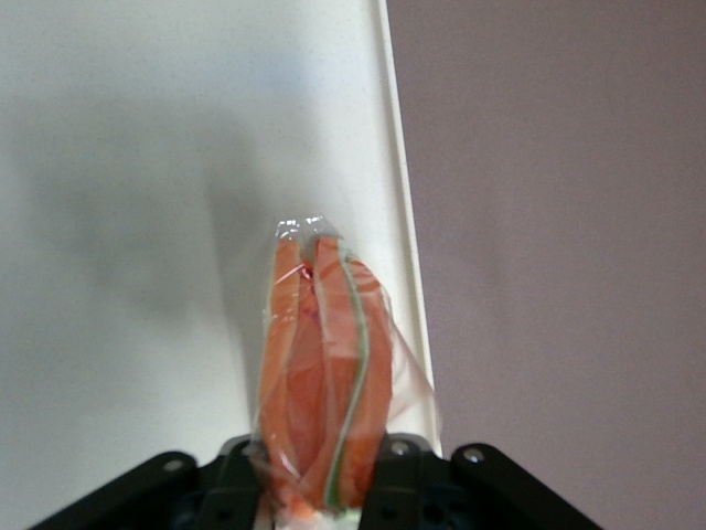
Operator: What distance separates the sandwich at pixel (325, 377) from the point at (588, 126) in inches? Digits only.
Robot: 7.1
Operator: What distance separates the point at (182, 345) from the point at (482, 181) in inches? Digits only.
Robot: 6.5
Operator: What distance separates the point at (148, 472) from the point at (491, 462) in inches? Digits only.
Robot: 3.2
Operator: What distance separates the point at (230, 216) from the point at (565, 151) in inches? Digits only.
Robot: 6.5
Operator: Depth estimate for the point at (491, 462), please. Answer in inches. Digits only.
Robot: 4.0
